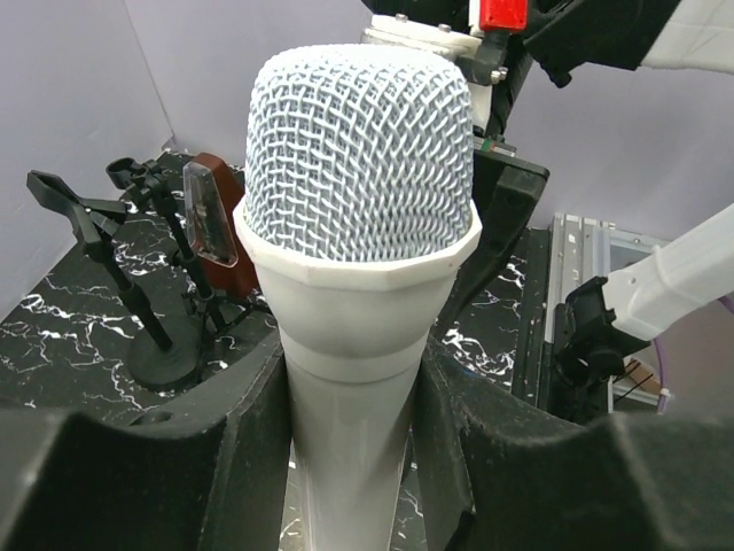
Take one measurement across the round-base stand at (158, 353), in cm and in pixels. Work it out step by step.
True size ≈ 9.3 cm
Edges: (129, 353), (197, 353)
Apparent size = 197 − 129 = 68 px
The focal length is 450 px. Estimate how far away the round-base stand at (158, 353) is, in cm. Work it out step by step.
Distance = focal length × true size / apparent size = 450 × 9.3 / 68 = 61.5 cm
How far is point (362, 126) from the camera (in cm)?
7.1
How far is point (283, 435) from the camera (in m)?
0.114
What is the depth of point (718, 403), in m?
0.558
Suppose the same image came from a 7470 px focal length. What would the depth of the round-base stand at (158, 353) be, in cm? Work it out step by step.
Distance = focal length × true size / apparent size = 7470 × 9.3 / 68 = 1021.6 cm
